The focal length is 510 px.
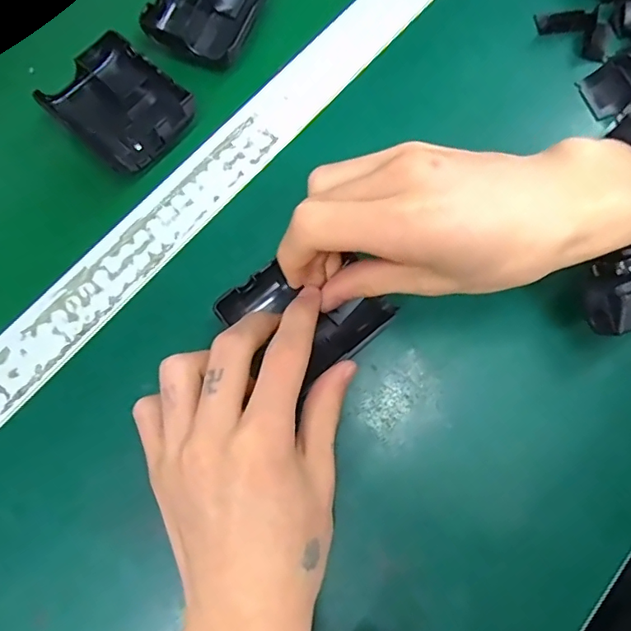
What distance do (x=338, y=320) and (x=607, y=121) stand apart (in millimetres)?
228

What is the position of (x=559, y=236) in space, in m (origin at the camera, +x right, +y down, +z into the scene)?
(0.105, -0.034, 0.219)

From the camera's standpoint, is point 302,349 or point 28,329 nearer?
point 302,349

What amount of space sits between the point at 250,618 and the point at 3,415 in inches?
7.11

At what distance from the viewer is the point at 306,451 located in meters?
0.237

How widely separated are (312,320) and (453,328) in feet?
0.312

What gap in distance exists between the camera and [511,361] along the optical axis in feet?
0.949

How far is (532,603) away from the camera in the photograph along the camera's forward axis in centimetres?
26.1

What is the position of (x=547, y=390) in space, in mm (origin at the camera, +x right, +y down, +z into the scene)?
(130, 42, 286)

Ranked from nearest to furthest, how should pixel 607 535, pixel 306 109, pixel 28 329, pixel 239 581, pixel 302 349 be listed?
pixel 239 581, pixel 302 349, pixel 607 535, pixel 28 329, pixel 306 109

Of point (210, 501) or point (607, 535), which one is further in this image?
point (607, 535)

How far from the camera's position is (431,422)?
28.8 centimetres

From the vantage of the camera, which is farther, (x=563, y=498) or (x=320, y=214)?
(x=563, y=498)

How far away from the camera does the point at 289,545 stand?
0.681 feet

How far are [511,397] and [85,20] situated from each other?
1.011 metres

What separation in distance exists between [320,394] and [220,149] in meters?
0.178

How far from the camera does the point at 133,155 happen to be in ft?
1.051

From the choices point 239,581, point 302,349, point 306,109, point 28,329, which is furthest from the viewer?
point 306,109

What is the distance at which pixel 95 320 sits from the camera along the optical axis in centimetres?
30.0

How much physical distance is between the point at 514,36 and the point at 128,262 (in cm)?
30.5

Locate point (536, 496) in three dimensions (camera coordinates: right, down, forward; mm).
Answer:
(120, 98, 275)

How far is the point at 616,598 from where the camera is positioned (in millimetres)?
254

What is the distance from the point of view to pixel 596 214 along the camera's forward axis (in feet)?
0.727
